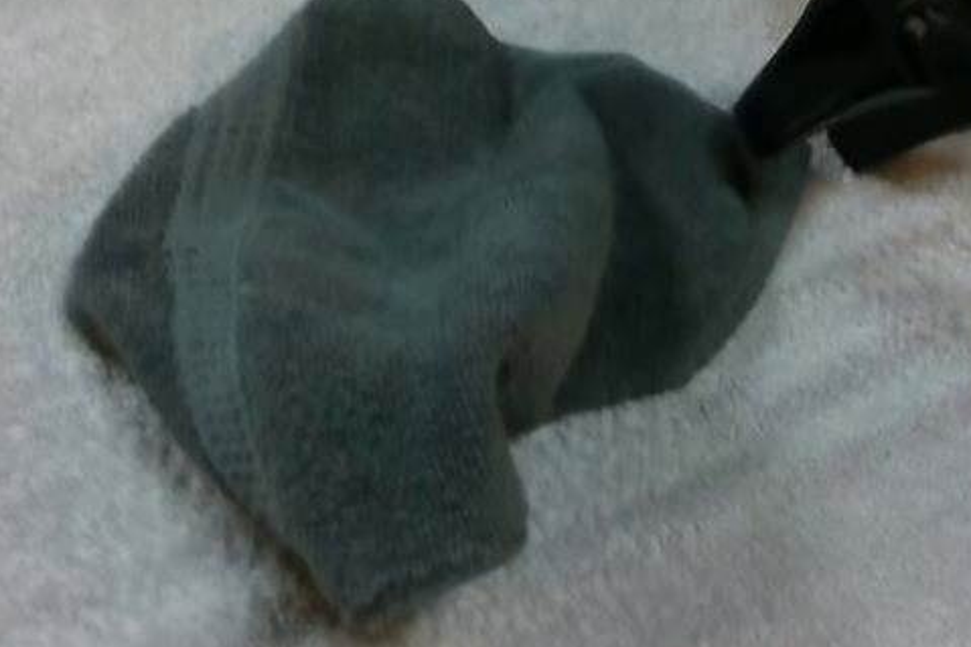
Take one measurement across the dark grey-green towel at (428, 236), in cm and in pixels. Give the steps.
True size: about 15.7 cm
Opposite edges: (253, 61), (599, 406)
Apparent size = sqrt((599 - 253)^2 + (406 - 61)^2) = 489 px
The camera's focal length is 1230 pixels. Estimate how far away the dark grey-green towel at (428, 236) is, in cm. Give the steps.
Distance = focal length * true size / apparent size = 1230 * 15.7 / 489 = 39.5 cm
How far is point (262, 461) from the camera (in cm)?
32.8
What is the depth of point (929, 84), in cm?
41.9
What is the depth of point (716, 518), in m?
0.40
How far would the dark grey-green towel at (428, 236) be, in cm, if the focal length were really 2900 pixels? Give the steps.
Distance = focal length * true size / apparent size = 2900 * 15.7 / 489 = 93.1 cm
